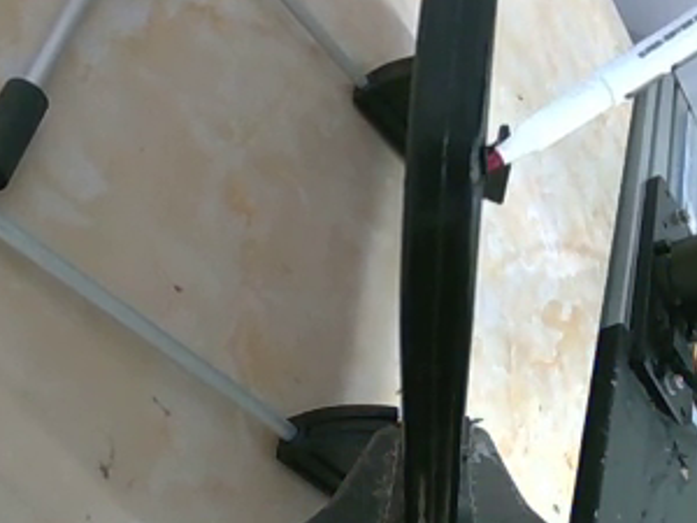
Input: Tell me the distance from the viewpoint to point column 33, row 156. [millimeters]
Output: Around 219 millimeters
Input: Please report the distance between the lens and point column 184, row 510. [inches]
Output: Around 8.6 inches
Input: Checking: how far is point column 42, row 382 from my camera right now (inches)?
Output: Around 7.9 inches
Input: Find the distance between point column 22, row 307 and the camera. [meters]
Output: Around 0.203 meters
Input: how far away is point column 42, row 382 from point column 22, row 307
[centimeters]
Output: Around 1.7 centimeters
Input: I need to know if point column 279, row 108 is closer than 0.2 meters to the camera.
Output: No
